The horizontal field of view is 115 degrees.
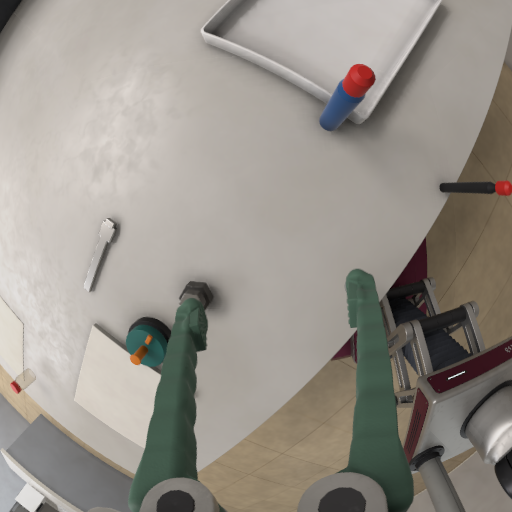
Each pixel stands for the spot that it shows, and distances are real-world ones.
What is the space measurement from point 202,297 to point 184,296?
1.07 inches

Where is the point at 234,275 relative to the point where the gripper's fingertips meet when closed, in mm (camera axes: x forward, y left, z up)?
(212, 45, 1)

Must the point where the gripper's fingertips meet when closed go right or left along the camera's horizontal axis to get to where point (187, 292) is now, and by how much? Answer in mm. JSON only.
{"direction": "left", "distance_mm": 112}

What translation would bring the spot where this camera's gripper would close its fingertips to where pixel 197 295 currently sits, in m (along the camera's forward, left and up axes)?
(0.183, 0.096, -0.026)

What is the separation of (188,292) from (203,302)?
2.6cm

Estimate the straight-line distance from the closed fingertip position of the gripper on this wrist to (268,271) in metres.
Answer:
0.207

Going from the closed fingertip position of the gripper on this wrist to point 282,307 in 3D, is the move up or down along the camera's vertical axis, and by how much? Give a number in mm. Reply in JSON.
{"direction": "down", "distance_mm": 49}

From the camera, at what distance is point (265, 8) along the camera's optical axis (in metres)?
0.274

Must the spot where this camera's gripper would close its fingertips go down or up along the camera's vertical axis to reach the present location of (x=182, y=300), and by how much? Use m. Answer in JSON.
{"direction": "down", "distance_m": 0.034}

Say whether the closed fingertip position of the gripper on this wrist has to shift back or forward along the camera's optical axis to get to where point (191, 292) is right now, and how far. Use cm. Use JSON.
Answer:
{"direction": "forward", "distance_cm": 18.9}

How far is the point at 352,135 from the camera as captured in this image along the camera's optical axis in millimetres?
323

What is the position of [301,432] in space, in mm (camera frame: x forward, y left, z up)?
(1539, -334, -1296)

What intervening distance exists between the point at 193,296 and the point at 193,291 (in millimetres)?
13

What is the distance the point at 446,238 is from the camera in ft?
3.812

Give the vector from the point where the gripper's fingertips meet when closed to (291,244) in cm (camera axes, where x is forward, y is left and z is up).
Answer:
(19.5, -3.9, 4.7)

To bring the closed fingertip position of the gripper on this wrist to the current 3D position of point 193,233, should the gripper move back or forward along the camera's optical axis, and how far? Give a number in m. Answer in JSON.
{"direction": "forward", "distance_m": 0.203}

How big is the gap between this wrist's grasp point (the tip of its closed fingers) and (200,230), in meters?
0.233

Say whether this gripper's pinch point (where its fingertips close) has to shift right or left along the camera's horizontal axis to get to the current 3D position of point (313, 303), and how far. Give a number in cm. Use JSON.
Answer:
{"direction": "right", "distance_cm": 7.6}

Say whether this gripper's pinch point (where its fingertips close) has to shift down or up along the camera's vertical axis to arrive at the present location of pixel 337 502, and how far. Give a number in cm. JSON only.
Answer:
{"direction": "down", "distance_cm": 1.7}

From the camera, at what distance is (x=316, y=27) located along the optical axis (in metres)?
0.278
